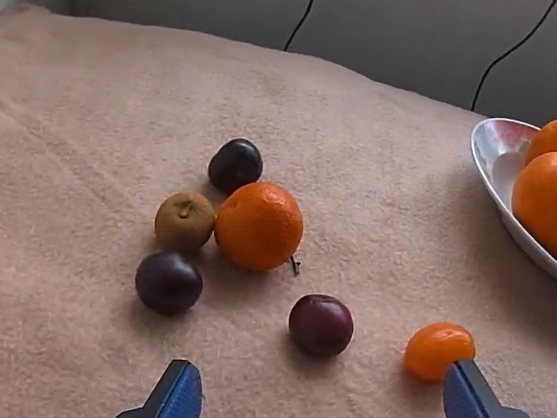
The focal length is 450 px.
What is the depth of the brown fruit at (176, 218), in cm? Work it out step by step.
Physical size: about 2.5 cm
Opposite edges: (155, 213), (213, 229)
Size in the image = sqrt((213 - 155)^2 + (229 - 213)^2) = 60 px
Distance = focal length * physical size / size in the image = 450 * 2.5 / 60 = 18.8 cm
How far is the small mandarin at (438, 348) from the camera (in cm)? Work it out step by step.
Physical size: about 3.1 cm
Opposite edges: (404, 374), (466, 328)
Size in the image = sqrt((466 - 404)^2 + (374 - 328)^2) = 77 px
Distance = focal length * physical size / size in the image = 450 * 3.1 / 77 = 18.1 cm
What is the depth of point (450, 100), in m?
0.529
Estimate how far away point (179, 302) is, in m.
0.159
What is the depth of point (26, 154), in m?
0.192
